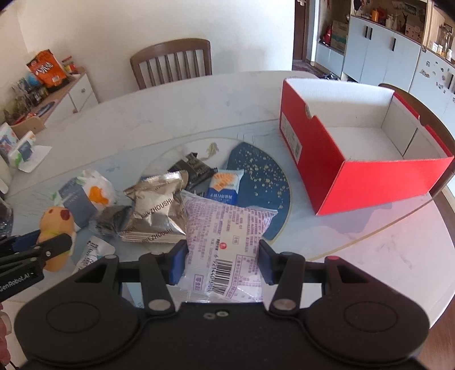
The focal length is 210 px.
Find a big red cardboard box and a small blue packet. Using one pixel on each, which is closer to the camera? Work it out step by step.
Big red cardboard box: pixel (355, 182), depth ≈ 22.1 cm
Small blue packet: pixel (225, 185), depth ≈ 30.6 cm
Compare the depths: 22.1 < 30.6
Answer: big red cardboard box
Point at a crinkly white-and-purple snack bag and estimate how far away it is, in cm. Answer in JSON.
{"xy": [227, 236], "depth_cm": 13.1}
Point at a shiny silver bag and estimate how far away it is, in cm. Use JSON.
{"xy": [159, 211], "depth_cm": 26.4}
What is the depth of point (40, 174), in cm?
39.7
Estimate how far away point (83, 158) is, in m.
0.404
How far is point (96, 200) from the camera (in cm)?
28.9
